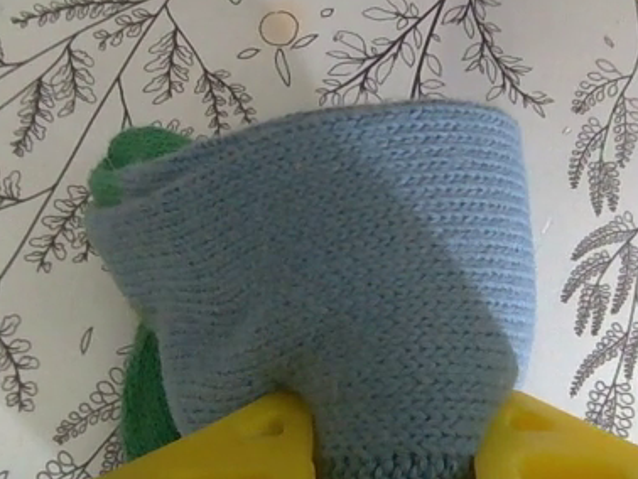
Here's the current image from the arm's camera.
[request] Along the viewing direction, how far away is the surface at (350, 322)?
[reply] about 0.078 m
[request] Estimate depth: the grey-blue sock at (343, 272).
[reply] about 0.079 m
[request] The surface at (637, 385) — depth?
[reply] about 0.131 m
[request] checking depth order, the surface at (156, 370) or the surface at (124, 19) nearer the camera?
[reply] the surface at (156, 370)
